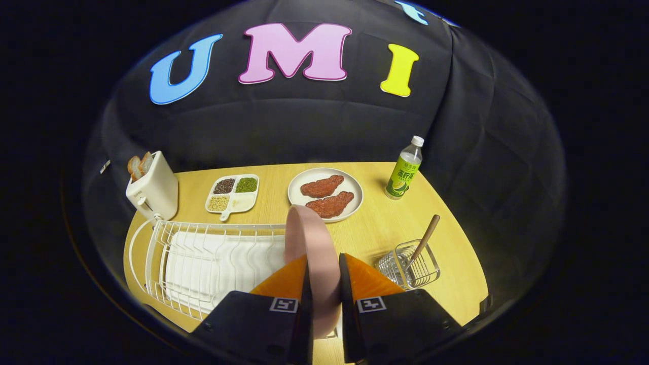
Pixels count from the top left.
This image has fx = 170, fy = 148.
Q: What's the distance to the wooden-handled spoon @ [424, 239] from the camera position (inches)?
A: ~9.3 in.
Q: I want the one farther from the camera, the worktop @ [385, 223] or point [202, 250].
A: The worktop @ [385, 223].
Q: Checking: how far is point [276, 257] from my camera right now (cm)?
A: ~28.2 cm.
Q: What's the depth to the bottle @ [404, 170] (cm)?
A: ~38.5 cm.
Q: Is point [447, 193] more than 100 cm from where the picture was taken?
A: No.
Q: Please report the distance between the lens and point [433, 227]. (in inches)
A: ~9.1 in.
